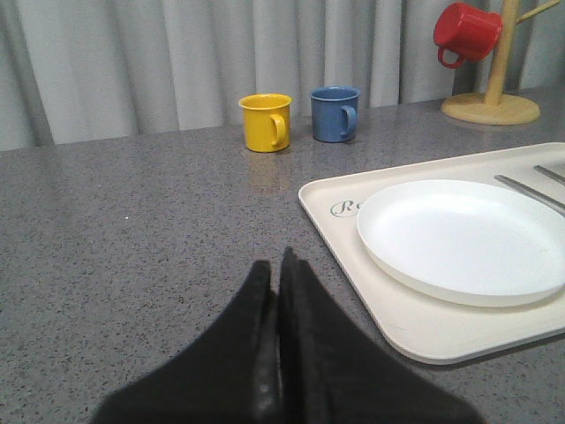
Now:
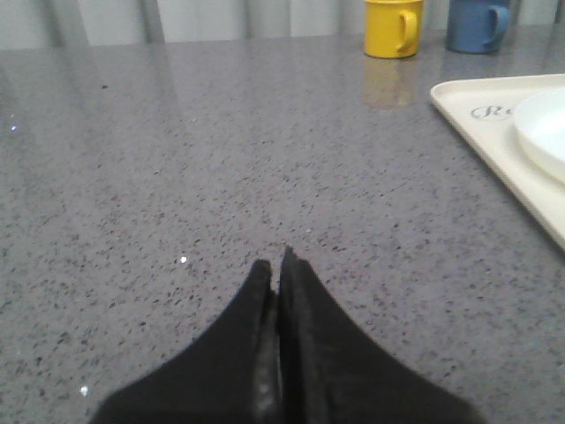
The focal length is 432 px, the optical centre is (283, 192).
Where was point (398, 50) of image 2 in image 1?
[273, 146]
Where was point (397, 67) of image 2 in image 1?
[274, 162]
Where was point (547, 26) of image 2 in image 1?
[393, 108]
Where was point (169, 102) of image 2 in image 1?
[65, 220]
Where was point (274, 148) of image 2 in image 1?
[169, 266]
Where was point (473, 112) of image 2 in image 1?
[332, 209]
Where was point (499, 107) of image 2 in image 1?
[351, 201]
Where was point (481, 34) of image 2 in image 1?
[338, 127]
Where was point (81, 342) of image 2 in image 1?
out of view
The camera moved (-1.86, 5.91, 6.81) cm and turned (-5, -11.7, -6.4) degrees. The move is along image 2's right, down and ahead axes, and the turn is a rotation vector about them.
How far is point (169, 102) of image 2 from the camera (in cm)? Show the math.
Match in image 1: (65, 220)
Lens distortion: small
With the camera's turn undone = (65, 220) rotated by (5, 11.7, 6.4) degrees = (167, 164)
Disparity in y = 164 - 102 = 62 px
Pixels from centre = 164 - 192 = -28 px
Depth = (focal length · move down - pixels from centre · move ahead) / disparity = (432 · 5.91 - (-28) · 6.81) / 62 = (2553.12 - (-190.68)) / 62 = 2743.8 / 62 = 44.3 cm
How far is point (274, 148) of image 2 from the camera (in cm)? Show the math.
Match in image 1: (169, 266)
Lens distortion: small
With the camera's turn undone = (169, 266) rotated by (5, 11.7, 6.4) degrees = (255, 218)
Disparity in y = 218 - 148 = 70 px
Pixels from centre = 218 - 192 = 26 px
Depth = (focal length · move down - pixels from centre · move ahead) / disparity = (432 · 5.91 - 26 · 6.81) / 70 = (2553.12 - 177.06) / 70 = 2376.06 / 70 = 33.9 cm
